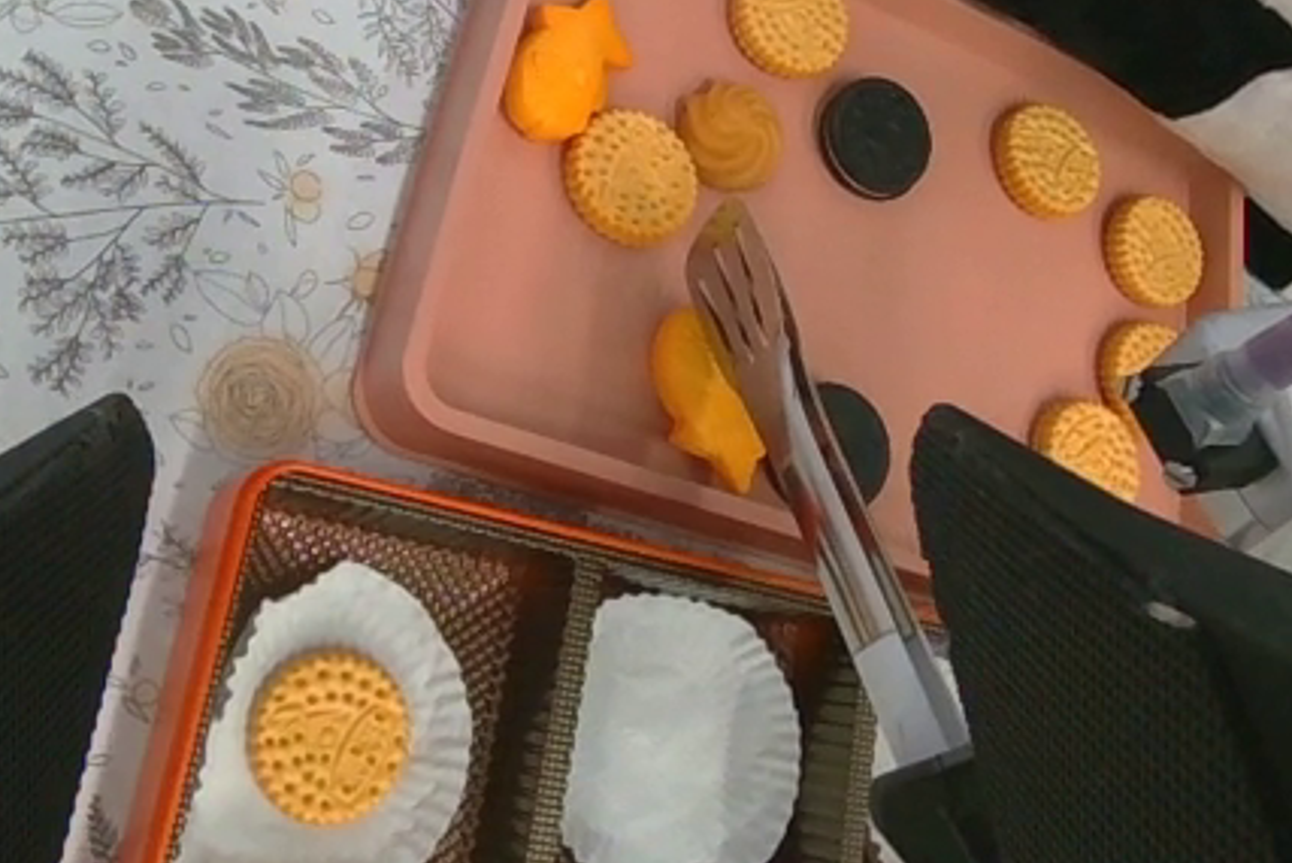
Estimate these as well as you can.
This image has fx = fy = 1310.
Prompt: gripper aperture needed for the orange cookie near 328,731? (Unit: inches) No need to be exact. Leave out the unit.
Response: 2

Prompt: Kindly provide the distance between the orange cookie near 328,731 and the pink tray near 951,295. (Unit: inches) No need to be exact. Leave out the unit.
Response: 11

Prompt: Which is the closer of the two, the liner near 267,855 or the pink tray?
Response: liner

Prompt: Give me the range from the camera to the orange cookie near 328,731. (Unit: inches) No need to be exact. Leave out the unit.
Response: 15

